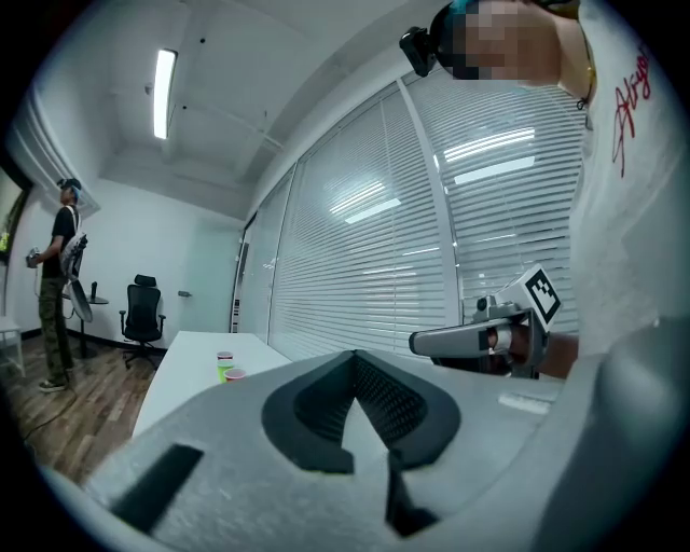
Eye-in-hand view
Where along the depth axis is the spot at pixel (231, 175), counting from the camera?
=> 2685 millimeters.
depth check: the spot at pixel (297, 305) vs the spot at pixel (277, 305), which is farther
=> The spot at pixel (277, 305).
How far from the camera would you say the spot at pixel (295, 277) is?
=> 982 millimeters.
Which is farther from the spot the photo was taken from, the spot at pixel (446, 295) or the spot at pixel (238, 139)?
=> The spot at pixel (238, 139).
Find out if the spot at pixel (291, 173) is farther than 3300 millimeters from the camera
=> No.
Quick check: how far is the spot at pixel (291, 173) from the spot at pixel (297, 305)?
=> 1401 millimeters.
